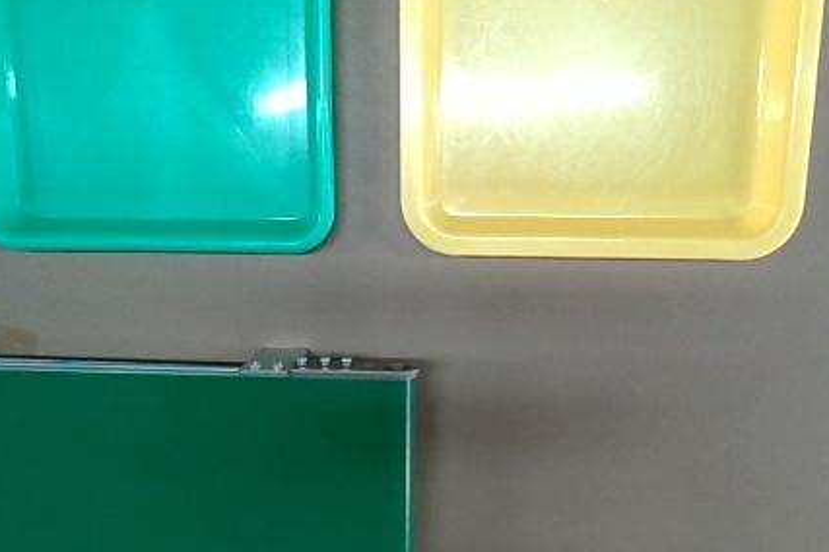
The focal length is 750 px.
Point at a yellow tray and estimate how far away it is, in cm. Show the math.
Pixel: (616, 49)
Edge pixels: (400, 56), (818, 56)
Apparent span = 818 - 400 = 418 px
True span ≈ 26.6 cm
Depth = focal length * true span / apparent span = 750 * 26.6 / 418 = 47.7 cm
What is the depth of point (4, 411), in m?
0.495
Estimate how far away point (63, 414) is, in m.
0.494
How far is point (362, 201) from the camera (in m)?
0.529
